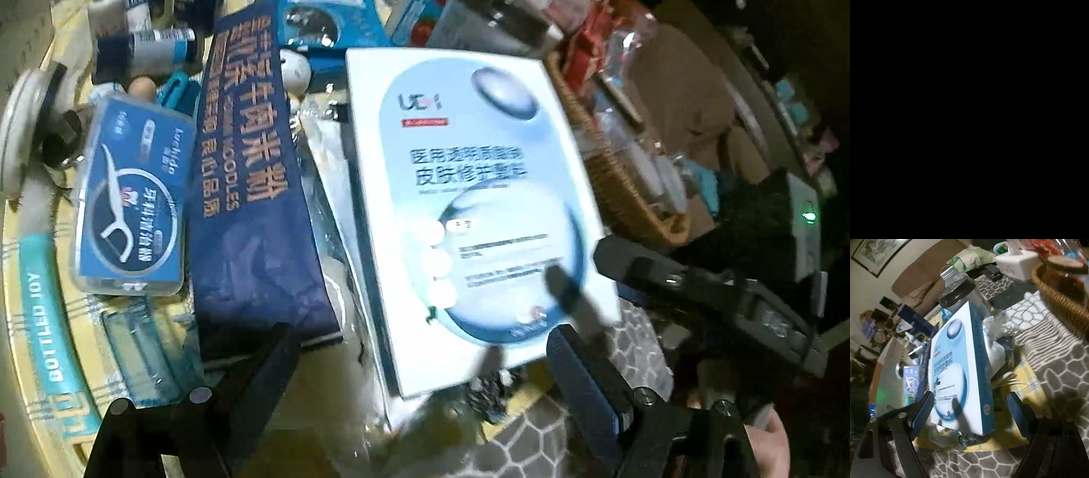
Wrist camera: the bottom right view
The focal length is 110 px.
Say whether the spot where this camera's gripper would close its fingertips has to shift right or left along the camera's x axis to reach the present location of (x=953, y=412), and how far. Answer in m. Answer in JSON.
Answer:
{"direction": "left", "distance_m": 0.023}

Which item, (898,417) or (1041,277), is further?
(1041,277)

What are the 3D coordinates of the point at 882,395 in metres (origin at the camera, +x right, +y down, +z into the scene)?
(-0.284, 0.118, 0.273)

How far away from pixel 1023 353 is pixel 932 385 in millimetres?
175

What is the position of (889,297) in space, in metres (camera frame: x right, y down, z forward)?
(-1.298, -0.993, 1.290)

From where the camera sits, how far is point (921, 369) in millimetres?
287

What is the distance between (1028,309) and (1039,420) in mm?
241

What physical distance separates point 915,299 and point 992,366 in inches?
46.91

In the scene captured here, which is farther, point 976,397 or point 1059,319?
point 1059,319

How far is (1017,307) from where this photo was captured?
24.3 cm

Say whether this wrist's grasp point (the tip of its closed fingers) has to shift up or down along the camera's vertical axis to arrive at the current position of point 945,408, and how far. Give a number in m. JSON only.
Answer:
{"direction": "down", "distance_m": 0.031}

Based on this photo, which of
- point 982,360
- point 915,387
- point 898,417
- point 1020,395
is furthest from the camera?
point 915,387

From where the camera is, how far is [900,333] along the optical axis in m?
1.13

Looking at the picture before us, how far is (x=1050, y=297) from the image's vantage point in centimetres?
12.5

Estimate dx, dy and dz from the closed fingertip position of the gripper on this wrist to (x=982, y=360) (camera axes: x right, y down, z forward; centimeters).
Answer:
(1.3, -3.8, 0.4)

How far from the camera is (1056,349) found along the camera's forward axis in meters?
0.15

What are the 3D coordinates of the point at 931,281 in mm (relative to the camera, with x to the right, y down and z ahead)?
(-503, -1023, 1178)

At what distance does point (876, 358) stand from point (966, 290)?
1.78m

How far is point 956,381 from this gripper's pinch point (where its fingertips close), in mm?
24

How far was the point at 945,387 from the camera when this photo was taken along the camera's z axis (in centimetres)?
15.8

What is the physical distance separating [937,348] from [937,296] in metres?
0.95

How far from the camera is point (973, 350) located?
13.0 cm

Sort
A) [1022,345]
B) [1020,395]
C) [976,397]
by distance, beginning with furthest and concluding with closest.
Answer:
[1022,345]
[1020,395]
[976,397]

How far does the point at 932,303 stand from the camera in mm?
964

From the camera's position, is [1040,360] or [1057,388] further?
[1040,360]

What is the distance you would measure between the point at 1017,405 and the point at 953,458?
0.19m

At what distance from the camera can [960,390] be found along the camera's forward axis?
5.15 inches
